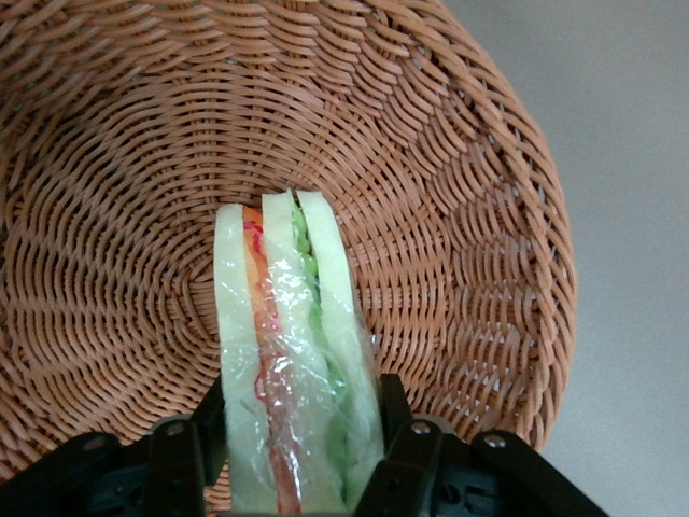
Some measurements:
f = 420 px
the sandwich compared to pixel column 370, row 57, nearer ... the sandwich
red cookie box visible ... no
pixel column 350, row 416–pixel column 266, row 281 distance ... 5 cm
